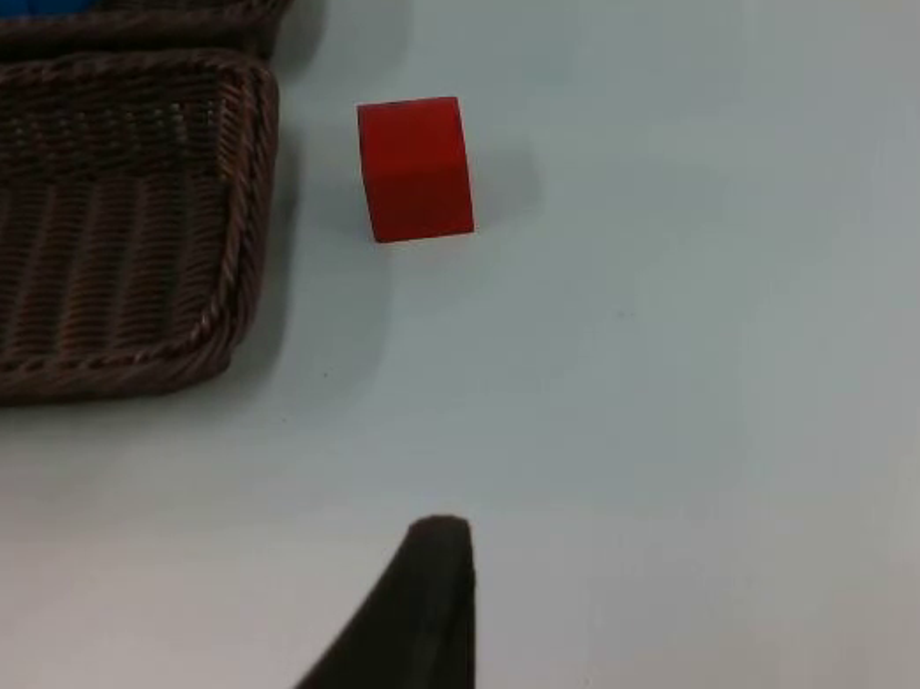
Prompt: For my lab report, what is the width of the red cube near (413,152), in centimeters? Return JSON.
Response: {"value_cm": 4.7}

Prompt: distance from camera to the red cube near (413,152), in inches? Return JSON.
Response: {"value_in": 19.5}

